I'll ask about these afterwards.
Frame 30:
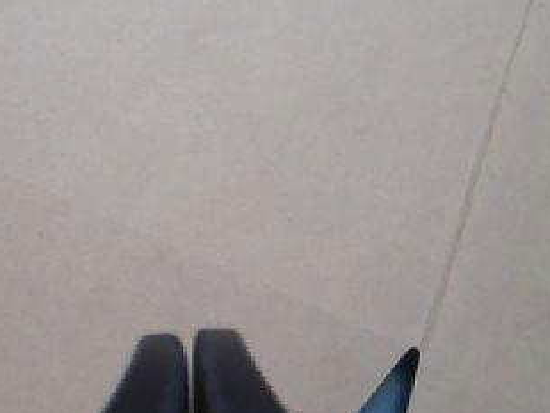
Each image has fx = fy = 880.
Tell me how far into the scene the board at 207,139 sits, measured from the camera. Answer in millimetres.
269
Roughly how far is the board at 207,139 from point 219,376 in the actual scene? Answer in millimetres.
173
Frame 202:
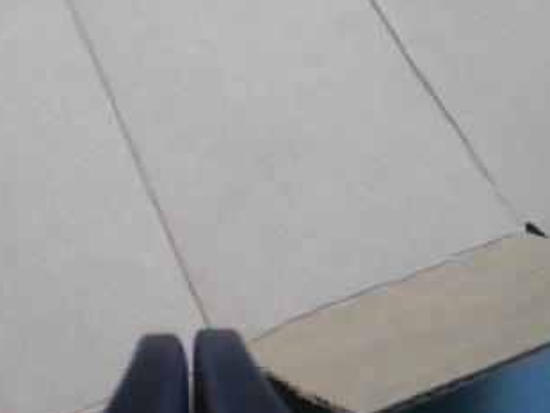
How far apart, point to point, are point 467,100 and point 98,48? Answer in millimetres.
125
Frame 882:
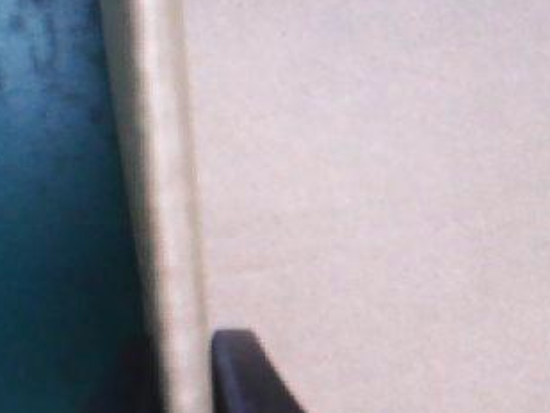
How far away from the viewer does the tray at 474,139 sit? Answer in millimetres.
170
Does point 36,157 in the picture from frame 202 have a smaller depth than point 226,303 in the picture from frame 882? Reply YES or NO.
NO.
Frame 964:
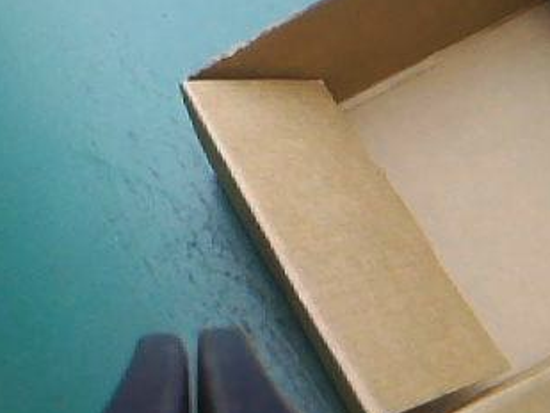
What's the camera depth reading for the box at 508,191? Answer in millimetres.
461
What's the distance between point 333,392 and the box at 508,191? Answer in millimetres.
135
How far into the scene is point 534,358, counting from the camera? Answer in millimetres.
433
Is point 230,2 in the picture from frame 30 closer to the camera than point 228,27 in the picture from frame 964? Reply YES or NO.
YES.
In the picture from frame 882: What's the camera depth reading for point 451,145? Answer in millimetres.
169
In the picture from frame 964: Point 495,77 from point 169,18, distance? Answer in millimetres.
185
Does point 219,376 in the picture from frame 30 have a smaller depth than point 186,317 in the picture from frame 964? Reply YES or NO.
YES.
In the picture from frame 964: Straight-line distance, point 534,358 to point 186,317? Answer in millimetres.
167
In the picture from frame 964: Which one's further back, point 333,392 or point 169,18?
point 169,18
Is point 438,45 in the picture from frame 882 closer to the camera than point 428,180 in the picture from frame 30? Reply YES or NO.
YES.
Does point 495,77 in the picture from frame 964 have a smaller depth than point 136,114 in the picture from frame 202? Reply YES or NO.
NO.
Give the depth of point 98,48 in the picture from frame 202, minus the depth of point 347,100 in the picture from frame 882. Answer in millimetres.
130
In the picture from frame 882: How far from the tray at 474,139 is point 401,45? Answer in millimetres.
23
